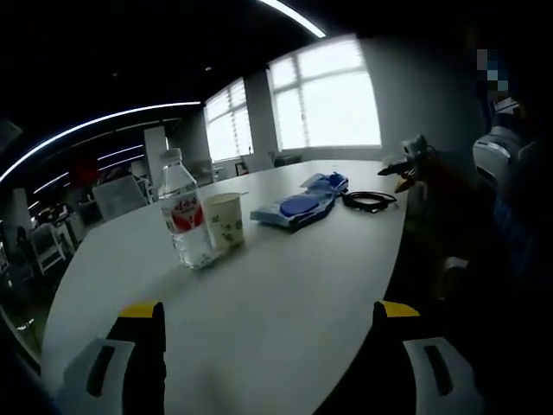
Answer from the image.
Of pixel (292, 157) and pixel (218, 360), which is a longer way from the camera?
Measured from the camera, the farther of pixel (292, 157) and pixel (218, 360) is pixel (292, 157).
Of pixel (364, 268) and pixel (359, 135), which is a longer way from the camera?
Measured from the camera, the farther of pixel (364, 268) and pixel (359, 135) is pixel (359, 135).
Of pixel (142, 255) and pixel (251, 88), which is a longer way from the camera?
Measured from the camera, the farther of pixel (142, 255) and pixel (251, 88) is pixel (251, 88).
what is distance of pixel (123, 181) to the camera
Give it in centimeters.
Pixel (123, 181) is at a depth of 114.6 cm.
